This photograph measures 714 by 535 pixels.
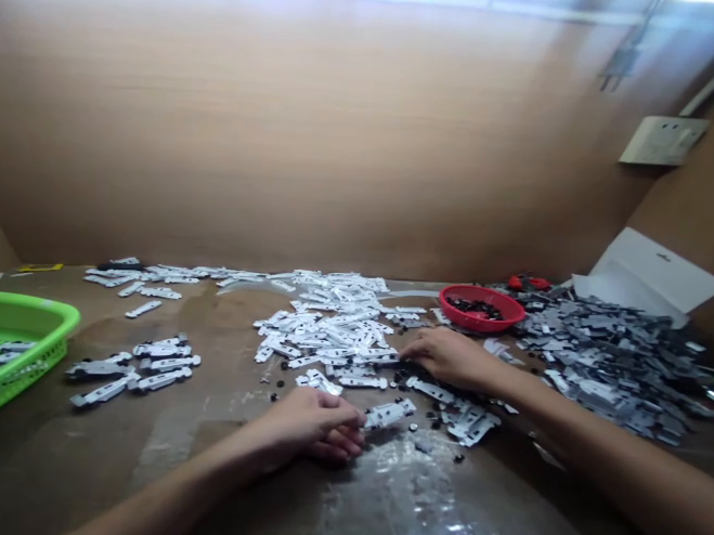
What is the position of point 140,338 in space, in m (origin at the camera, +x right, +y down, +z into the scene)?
(-0.317, 0.137, 0.477)

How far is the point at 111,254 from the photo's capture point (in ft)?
2.195

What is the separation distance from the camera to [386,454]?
34.2 centimetres

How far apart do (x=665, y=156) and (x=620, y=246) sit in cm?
22.2

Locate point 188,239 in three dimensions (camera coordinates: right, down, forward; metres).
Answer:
(-0.340, -0.074, 0.669)

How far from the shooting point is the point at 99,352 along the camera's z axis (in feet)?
1.426

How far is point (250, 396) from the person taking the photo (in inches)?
15.66

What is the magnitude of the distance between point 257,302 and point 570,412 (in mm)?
476

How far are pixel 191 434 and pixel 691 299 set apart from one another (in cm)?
75.8

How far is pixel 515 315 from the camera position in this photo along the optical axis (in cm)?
59.4

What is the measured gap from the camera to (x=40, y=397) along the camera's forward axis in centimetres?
36.7

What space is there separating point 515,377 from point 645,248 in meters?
0.507

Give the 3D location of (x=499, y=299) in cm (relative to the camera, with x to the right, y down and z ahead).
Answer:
(27.0, 8.2, 66.5)

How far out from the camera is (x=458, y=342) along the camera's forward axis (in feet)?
1.321

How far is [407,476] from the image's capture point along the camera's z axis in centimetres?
32.2

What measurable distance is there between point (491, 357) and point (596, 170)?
0.508 meters

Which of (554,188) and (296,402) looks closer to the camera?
(296,402)

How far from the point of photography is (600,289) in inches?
28.08

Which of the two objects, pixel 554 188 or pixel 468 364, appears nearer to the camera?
pixel 468 364

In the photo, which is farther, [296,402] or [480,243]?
[480,243]

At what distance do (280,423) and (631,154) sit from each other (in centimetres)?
73.1
